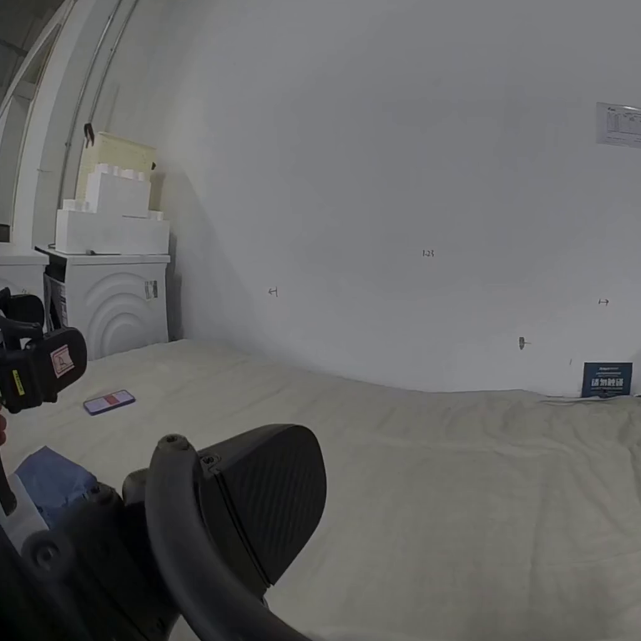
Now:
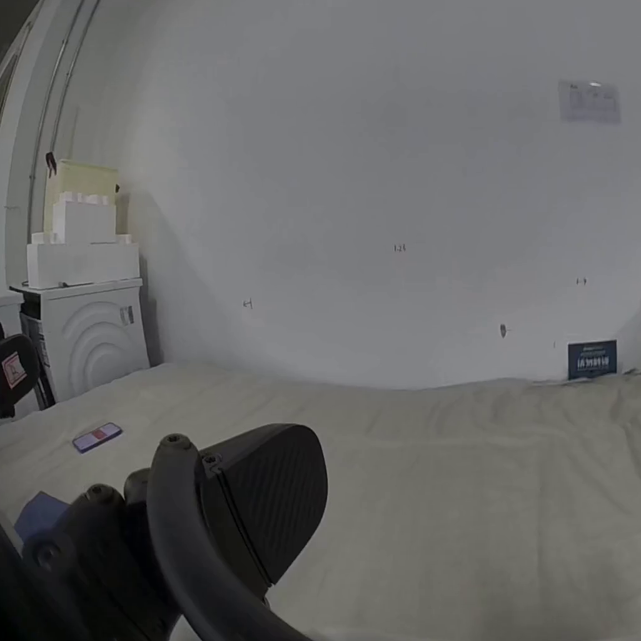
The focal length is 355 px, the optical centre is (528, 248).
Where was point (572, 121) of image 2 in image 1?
[606, 143]
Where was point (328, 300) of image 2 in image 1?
[352, 296]
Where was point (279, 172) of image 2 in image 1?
[316, 168]
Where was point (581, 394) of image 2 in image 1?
[593, 412]
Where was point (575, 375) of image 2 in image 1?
[588, 393]
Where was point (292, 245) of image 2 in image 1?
[323, 240]
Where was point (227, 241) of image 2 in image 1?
[259, 229]
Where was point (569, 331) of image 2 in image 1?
[586, 349]
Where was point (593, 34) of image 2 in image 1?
[633, 58]
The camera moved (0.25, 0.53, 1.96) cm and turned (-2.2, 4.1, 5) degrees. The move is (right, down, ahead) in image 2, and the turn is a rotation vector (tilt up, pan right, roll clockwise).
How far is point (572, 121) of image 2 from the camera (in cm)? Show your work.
Same point in image 1: (606, 143)
Lens distortion: small
Without the rotation = (606, 143) rotated by (2.2, -4.1, -5) degrees = (571, 124)
Shift in y = 124 - 121 = 3 px, too small to triangulate
Depth ≈ 120.0 cm
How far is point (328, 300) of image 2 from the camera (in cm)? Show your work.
Same point in image 1: (352, 296)
Lens distortion: too large to triangulate
Depth ≈ 110.4 cm
